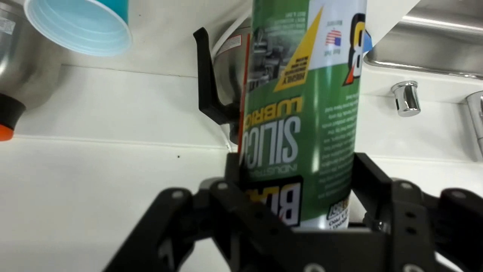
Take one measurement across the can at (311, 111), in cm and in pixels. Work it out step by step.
Actual size ≈ 5.6 cm
Opposite edges: (244, 105), (356, 115)
Size in the image = √((356 − 244)² + (115 − 105)²) = 112 px
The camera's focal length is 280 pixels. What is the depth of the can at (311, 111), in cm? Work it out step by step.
Distance = focal length × actual size / size in the image = 280 × 5.6 / 112 = 14.0 cm
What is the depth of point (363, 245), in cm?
8.9
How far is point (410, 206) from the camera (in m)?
0.10
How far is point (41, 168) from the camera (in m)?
0.48
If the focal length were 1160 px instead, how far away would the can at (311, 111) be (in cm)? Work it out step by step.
Distance = focal length × actual size / size in the image = 1160 × 5.6 / 112 = 58.0 cm
